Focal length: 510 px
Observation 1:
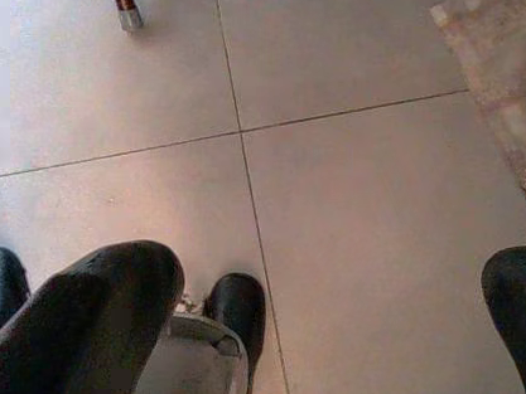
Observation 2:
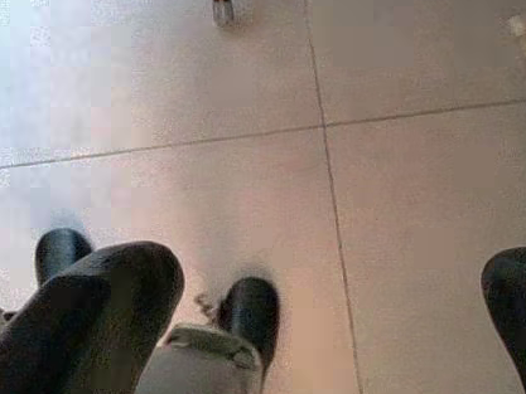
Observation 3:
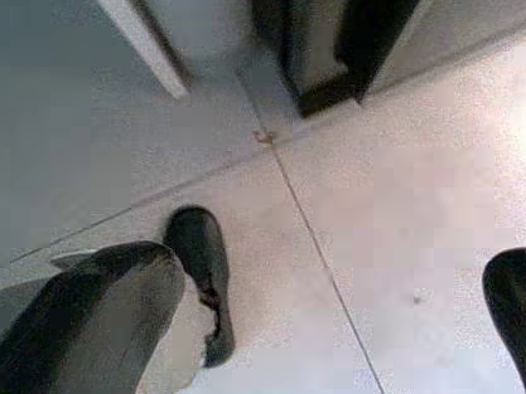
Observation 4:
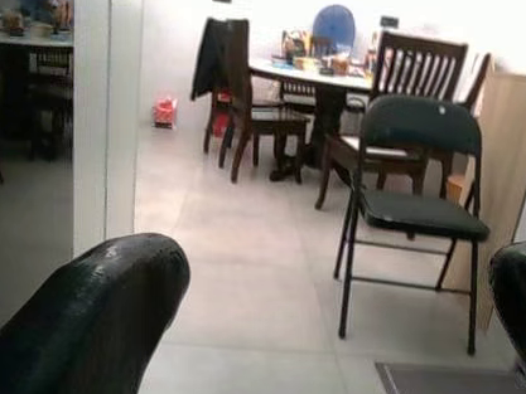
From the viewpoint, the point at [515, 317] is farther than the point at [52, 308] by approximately 0.9 inches.
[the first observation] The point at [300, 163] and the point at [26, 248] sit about 13.9 inches from each other.
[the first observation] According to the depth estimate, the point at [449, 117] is 24.4 inches from the camera.
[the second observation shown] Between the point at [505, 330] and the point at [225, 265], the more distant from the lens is the point at [225, 265].
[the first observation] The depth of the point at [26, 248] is 25.2 inches.
